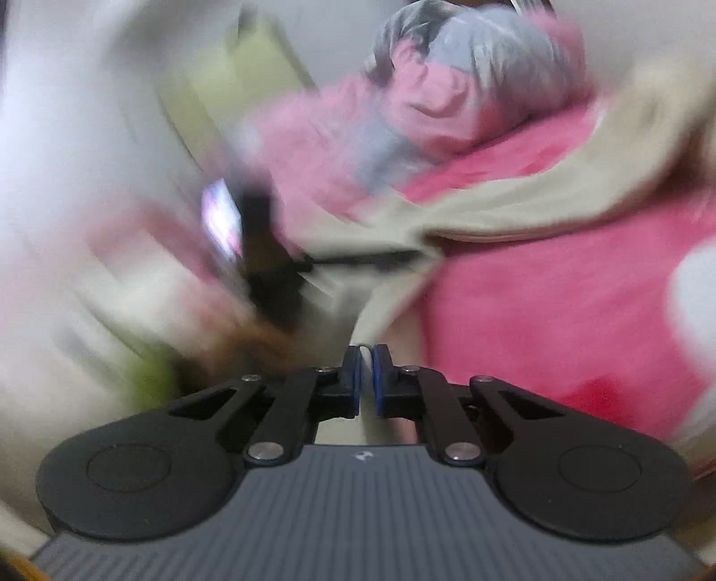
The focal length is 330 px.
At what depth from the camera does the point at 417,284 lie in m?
0.299

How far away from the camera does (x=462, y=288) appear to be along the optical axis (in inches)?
10.90

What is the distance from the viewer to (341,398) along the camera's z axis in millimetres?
85

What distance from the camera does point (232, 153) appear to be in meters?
1.033

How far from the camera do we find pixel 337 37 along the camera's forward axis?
2.084m

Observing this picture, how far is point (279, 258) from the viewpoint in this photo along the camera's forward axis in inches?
8.96

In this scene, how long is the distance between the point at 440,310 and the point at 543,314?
0.091 metres

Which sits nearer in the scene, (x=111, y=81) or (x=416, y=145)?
(x=416, y=145)

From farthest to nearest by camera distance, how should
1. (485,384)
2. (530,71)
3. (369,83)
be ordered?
(369,83) > (530,71) > (485,384)

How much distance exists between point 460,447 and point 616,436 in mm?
37

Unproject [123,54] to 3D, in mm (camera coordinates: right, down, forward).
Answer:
(-1950, -1823, 1705)

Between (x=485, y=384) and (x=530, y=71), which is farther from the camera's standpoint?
(x=530, y=71)

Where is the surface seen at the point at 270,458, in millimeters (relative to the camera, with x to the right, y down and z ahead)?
(-17, 34, 54)

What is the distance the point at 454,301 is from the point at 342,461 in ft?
0.752

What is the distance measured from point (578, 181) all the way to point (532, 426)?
321mm

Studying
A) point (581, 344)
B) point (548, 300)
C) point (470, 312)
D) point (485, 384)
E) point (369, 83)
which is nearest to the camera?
point (485, 384)

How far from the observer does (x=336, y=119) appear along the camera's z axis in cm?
90.9

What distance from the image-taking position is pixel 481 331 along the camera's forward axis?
22.5cm

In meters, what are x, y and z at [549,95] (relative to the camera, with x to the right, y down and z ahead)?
(0.363, -0.359, 0.509)

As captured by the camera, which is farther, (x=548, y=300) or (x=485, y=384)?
(x=548, y=300)

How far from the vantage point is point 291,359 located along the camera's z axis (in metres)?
0.252

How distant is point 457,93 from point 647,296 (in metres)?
0.541

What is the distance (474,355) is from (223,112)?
247.3 centimetres
